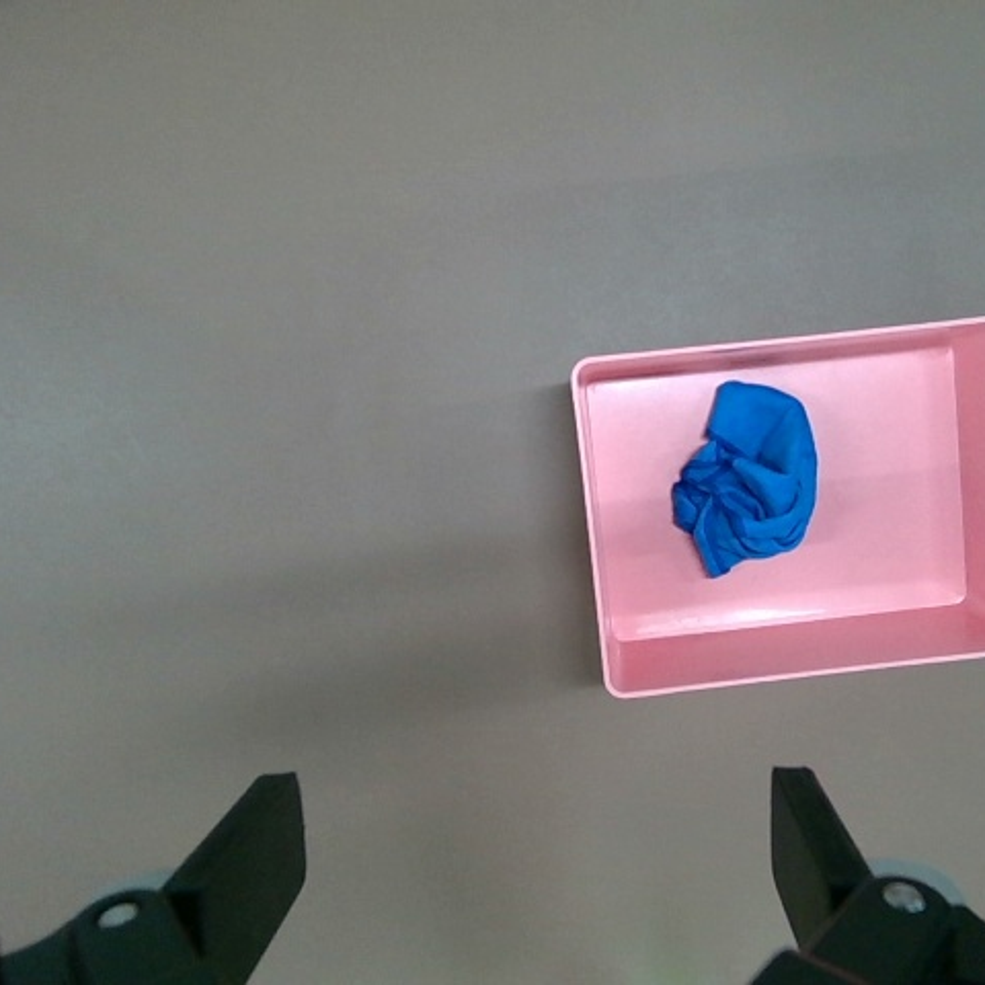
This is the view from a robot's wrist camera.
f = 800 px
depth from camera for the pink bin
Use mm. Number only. 651
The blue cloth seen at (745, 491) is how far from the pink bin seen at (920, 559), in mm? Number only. 173
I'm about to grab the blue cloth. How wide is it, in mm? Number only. 103
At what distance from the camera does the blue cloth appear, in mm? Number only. 598
